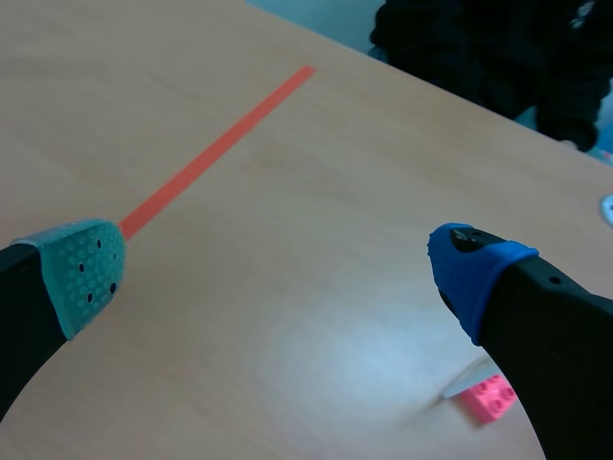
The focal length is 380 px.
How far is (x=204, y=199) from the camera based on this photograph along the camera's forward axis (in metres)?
0.390

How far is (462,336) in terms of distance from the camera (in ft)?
1.130

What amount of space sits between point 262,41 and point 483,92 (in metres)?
0.401

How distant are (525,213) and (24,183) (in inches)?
21.64

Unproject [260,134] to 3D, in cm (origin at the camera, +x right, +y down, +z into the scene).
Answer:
(-6.4, -11.4, 45.8)

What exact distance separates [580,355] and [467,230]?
0.041 metres

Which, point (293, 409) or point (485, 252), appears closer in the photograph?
point (485, 252)

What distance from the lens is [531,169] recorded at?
49.8cm

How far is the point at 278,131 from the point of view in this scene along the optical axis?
1.529ft

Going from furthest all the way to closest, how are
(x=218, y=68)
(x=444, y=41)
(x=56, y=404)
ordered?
(x=444, y=41), (x=218, y=68), (x=56, y=404)

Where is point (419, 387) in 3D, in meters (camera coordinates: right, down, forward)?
(0.089, 0.134, 0.313)

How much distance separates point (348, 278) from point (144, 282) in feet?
0.610

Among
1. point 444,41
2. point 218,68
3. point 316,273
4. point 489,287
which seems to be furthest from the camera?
point 444,41

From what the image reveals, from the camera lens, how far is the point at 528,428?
30.5cm

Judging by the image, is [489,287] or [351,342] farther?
[351,342]

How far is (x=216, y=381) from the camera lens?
293 mm

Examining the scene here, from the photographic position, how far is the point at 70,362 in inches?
11.16

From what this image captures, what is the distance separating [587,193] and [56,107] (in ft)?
2.195

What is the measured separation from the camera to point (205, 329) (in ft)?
1.032

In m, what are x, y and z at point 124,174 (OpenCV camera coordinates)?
(-0.197, -0.056, 0.391)

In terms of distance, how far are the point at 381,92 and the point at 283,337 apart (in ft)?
1.281

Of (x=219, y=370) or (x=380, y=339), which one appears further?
(x=380, y=339)

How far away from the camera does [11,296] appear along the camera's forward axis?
0.248ft
